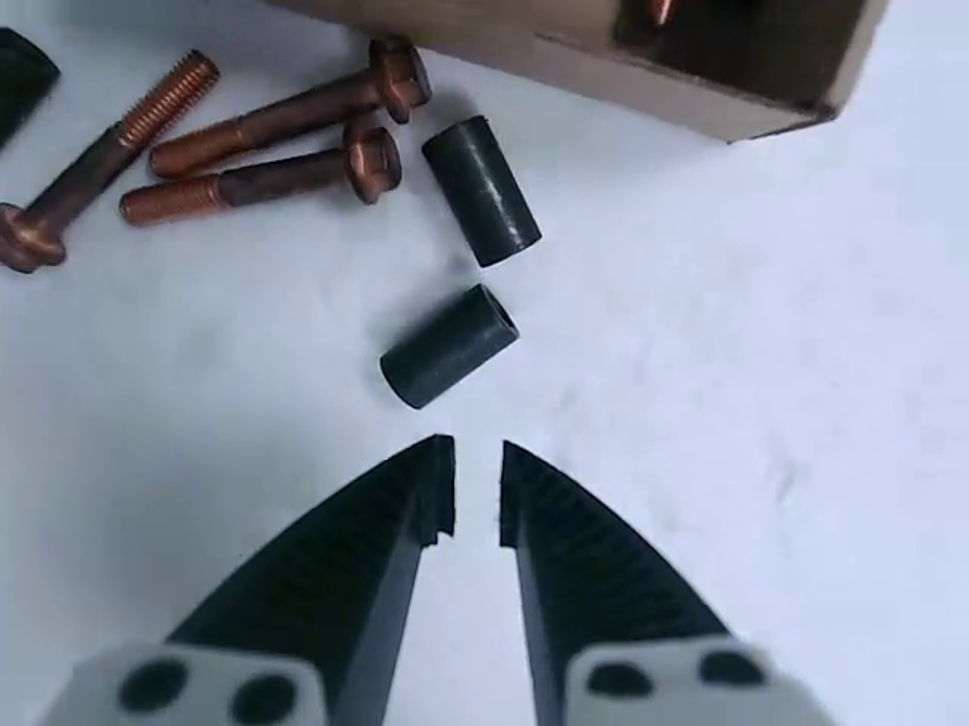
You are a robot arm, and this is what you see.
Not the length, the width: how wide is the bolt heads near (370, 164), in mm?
13 mm
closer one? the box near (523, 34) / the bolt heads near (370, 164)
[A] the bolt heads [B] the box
B
